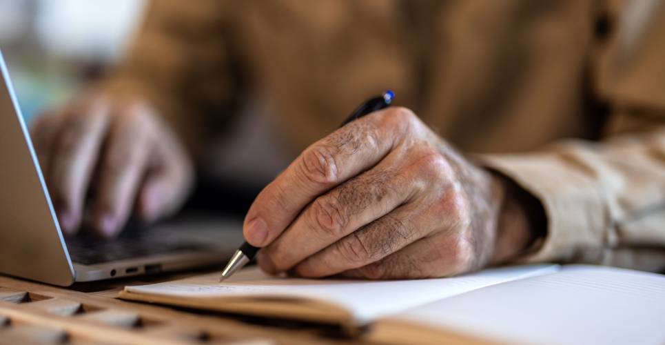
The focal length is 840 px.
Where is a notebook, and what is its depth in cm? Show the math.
Position in the image: (320, 295)
Opposite edges: (120, 295), (557, 268)
Size in the image = √((557 − 120)² + (295 − 268)²) = 438 px
True size ≈ 19.0 cm
Depth = focal length × true size ÷ size in the image = 840 × 19.0 ÷ 438 = 36.4 cm
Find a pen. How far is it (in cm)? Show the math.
Position in the image: (252, 250)
Opposite edges: (220, 280), (389, 90)
Size in the image = √((389 − 220)² + (280 − 90)²) = 254 px
True size ≈ 12.8 cm
Depth = focal length × true size ÷ size in the image = 840 × 12.8 ÷ 254 = 42.3 cm
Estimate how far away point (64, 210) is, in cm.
53.4
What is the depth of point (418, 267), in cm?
41.8
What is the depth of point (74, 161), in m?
0.551
